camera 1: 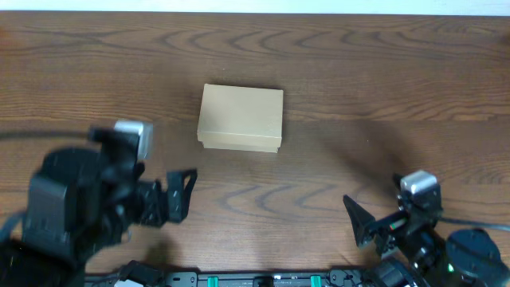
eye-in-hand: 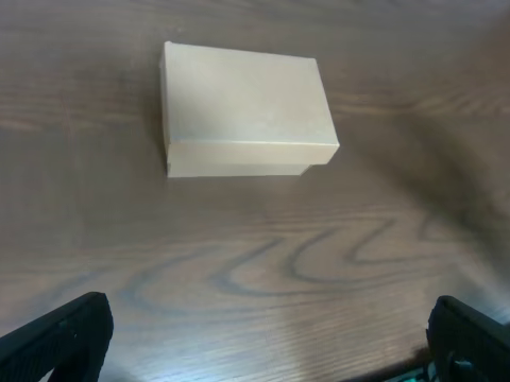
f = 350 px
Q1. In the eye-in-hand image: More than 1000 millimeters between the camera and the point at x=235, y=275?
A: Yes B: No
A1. B

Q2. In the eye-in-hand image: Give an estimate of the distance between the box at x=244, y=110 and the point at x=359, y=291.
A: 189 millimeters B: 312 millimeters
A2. B

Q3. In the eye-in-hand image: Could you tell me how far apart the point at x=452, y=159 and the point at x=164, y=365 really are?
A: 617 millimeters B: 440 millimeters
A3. A

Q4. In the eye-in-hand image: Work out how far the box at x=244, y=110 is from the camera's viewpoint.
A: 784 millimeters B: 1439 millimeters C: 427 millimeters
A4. C

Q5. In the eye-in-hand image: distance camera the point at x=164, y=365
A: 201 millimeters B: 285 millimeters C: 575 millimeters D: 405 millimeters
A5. D

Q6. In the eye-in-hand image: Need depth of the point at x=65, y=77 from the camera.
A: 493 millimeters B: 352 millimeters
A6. A

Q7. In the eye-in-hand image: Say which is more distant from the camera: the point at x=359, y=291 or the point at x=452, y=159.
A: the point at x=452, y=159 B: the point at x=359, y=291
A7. A

